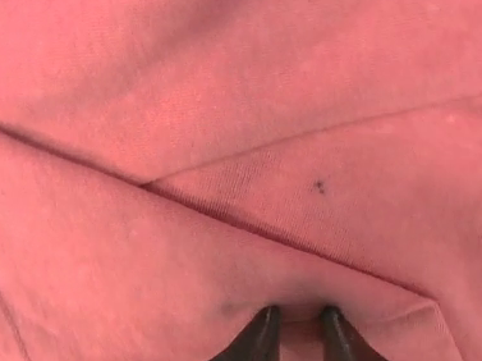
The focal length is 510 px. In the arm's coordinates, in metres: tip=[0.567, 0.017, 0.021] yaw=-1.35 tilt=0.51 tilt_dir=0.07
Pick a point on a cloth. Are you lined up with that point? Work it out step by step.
Cloth: pixel (148, 144)
Going straight down, the gripper lands at: (298, 318)
Offset right in the image ≈ -0.038 m
Offset up in the image ≈ 0.051 m
Image right, in the arm's axes = (cos(yaw), sin(yaw)) = (cos(-1.35), sin(-1.35)) = (0.219, -0.976)
Image up, in the arm's axes = (-sin(yaw), cos(yaw)) = (0.976, 0.219)
Move = offset right × image right + offset up × image up = -0.038 × (0.219, -0.976) + 0.051 × (0.976, 0.219) = (0.041, 0.048) m
Target = tip + move = (0.567, 0.017) + (0.041, 0.048) = (0.608, 0.065) m
Length of the move = √(0.041² + 0.048²) = 0.063 m
Lined up (within 0.02 m)? 0.063 ≥ 0.02, so no
